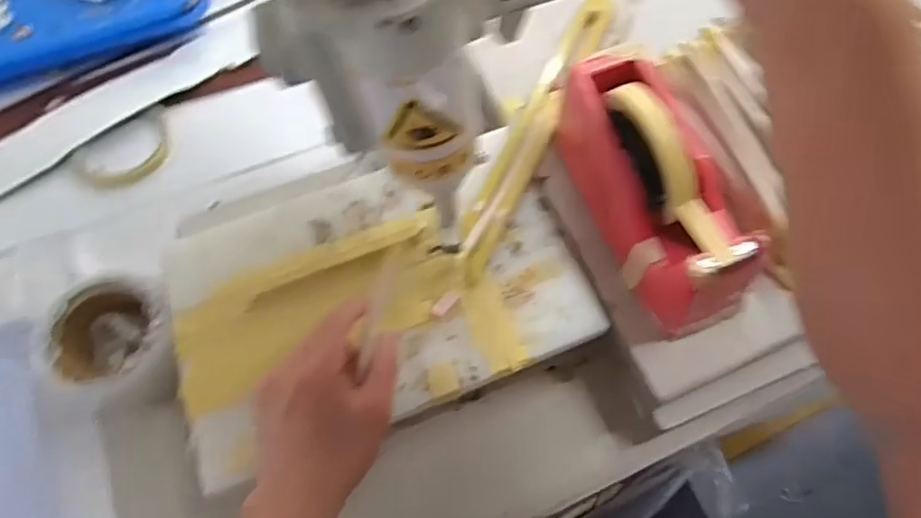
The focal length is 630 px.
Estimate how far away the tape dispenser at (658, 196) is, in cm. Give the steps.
Opposite edges: (578, 66), (726, 315)
Actual span: about 21.2 cm
Span in the image = sqrt((726 - 578)^2 + (315 - 66)^2) = 290 px
Distance = focal length * actual span / span in the image = 630 * 21.2 / 290 = 46.1 cm
